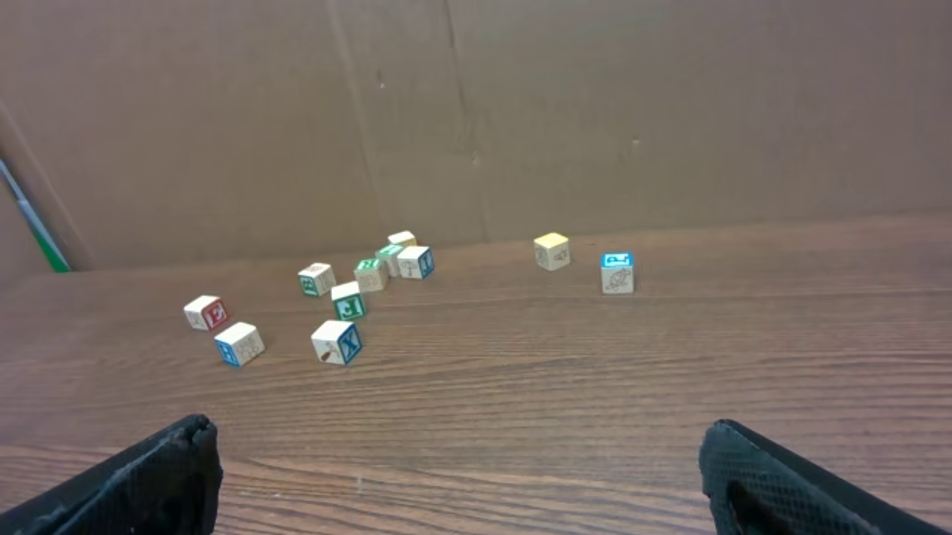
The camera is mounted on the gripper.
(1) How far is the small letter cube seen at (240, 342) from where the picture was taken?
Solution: 47.6 centimetres
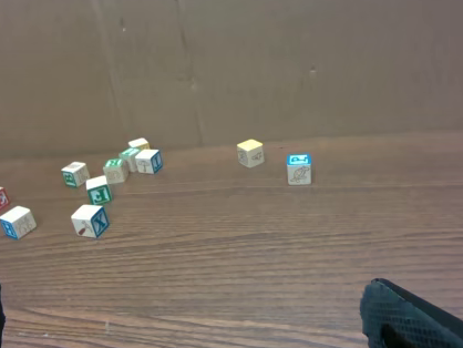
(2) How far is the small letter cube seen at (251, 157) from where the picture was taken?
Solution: 54.1 centimetres
